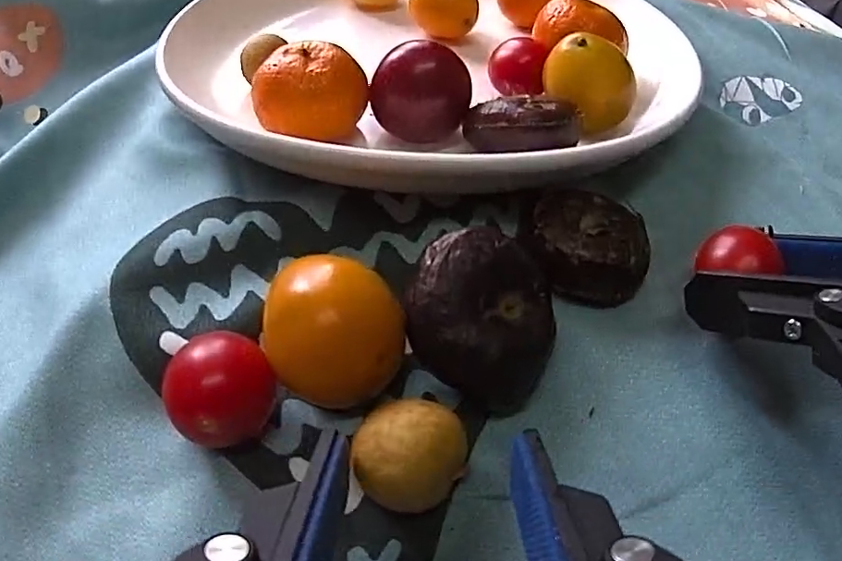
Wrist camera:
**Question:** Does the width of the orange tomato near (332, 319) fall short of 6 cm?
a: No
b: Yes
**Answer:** b

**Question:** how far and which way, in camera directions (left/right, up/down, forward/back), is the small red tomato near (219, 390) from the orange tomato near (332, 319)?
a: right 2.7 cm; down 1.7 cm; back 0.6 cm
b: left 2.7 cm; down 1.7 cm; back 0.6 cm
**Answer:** b

